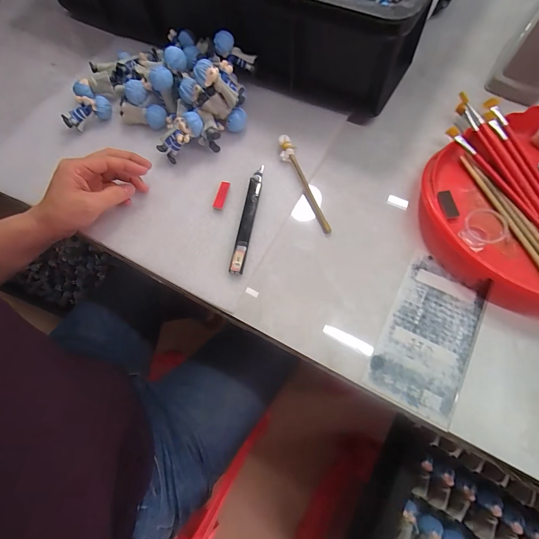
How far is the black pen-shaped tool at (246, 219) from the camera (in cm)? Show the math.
Edges: (260, 166), (235, 274)
Real size across the line of sight ≈ 12.6 cm
Apparent size = sqrt((260 - 235)^2 + (274 - 166)^2) = 111 px
Focal length ≈ 310 px
Distance = focal length * real size / apparent size = 310 * 12.6 / 111 = 35.2 cm
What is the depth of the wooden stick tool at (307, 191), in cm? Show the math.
Edges: (280, 135), (325, 234)
Real size across the line of sight ≈ 12.9 cm
Apparent size = sqrt((325 - 280)^2 + (234 - 135)^2) = 109 px
Distance = focal length * real size / apparent size = 310 * 12.9 / 109 = 36.7 cm
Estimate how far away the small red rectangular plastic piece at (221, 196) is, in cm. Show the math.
Edges: (226, 181), (216, 210)
Real size across the line of sight ≈ 3.6 cm
Apparent size = sqrt((226 - 216)^2 + (210 - 181)^2) = 31 px
Distance = focal length * real size / apparent size = 310 * 3.6 / 31 = 36.0 cm
